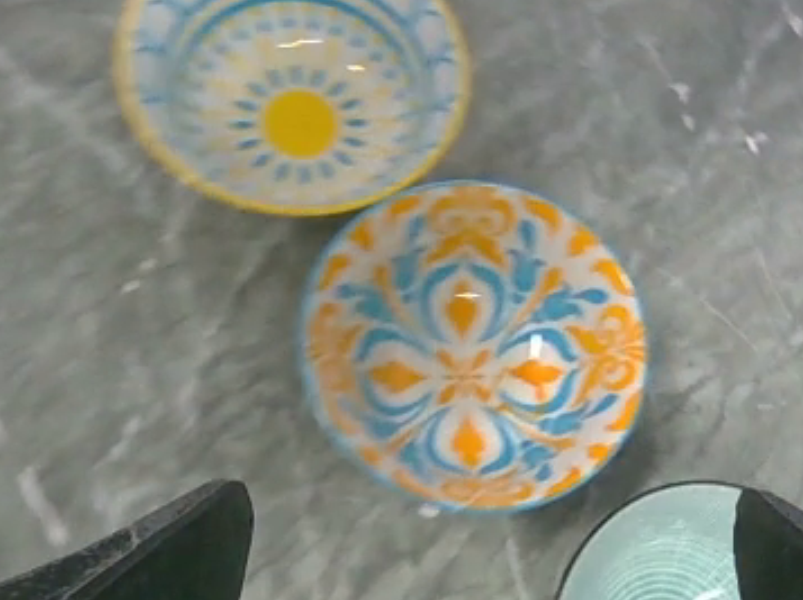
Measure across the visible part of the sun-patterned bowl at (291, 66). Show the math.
True span: about 12.5 cm
Edges: (115, 67), (468, 67)
Span in the image = 468 - 115 = 353 px
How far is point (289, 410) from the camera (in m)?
0.342
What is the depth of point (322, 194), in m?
0.352
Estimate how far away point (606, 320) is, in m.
0.328
